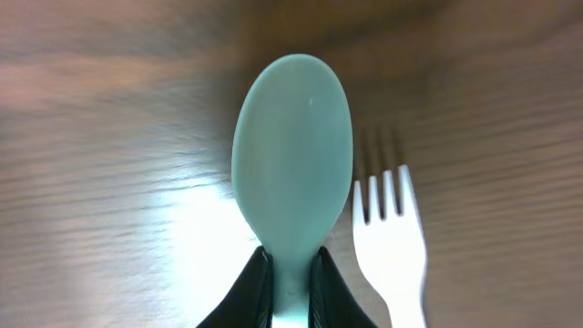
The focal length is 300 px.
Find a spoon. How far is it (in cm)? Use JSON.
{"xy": [292, 144], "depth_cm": 9.2}
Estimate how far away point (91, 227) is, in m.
0.115
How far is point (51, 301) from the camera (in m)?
0.126
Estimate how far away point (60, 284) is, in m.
0.123
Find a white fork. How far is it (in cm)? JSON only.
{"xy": [389, 241], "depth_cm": 11.7}
